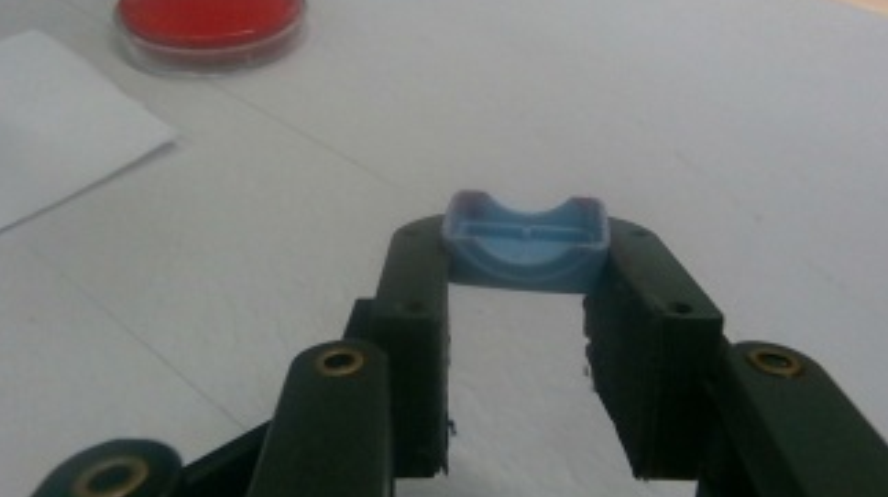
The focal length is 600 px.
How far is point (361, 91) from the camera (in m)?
0.247
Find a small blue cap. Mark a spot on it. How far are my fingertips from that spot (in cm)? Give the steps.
Where the fingertips would meet: pixel (513, 267), depth ≈ 11.2 cm
Small blue cap: pixel (526, 237), depth ≈ 8.2 cm
Ahead = object depth - fingertip depth = 8.2 - 11.2 = -3.0 cm
Right of the fingertips ≈ -0.1 cm
Down from the fingertips ≈ -0.6 cm
Distance = sqrt(ahead^2 + right^2 + down^2) = sqrt((-3.0)^2 + (-0.1)^2 + (-0.6)^2) = 3.1 cm
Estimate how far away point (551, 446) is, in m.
0.148
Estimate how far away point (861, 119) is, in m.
0.267
